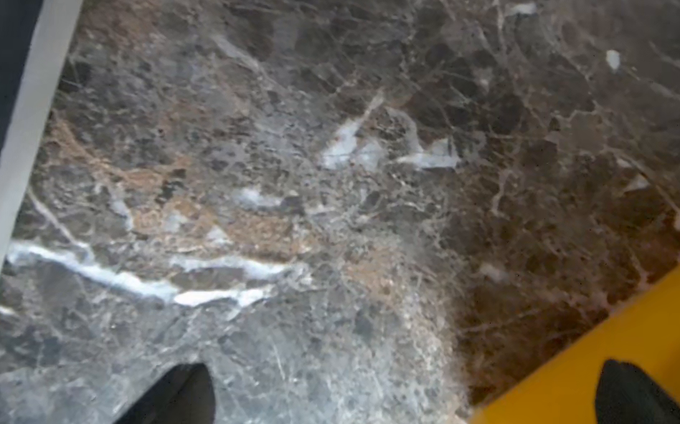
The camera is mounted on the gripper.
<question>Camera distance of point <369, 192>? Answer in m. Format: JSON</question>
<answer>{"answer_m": 0.153}</answer>
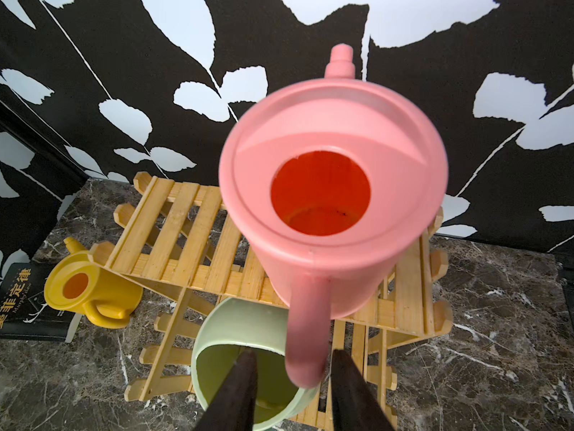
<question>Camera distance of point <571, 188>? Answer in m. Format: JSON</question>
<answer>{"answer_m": 0.341}</answer>
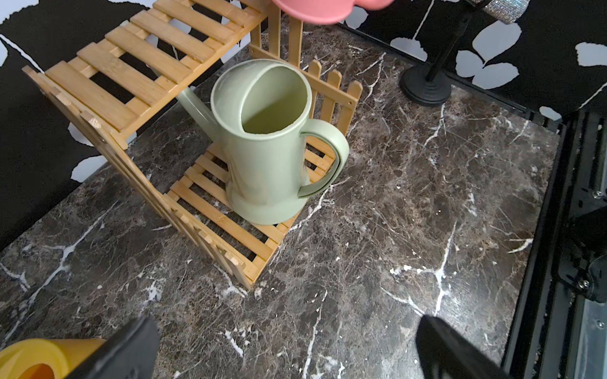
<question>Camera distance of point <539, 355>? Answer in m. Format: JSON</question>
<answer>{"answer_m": 0.427}</answer>
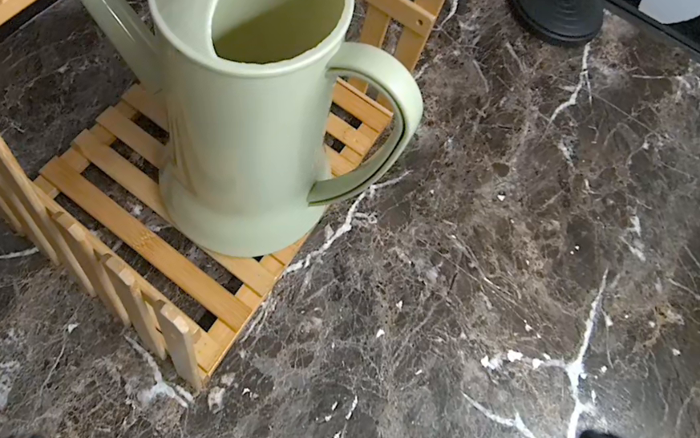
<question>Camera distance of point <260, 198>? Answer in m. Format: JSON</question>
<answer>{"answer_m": 0.371}</answer>
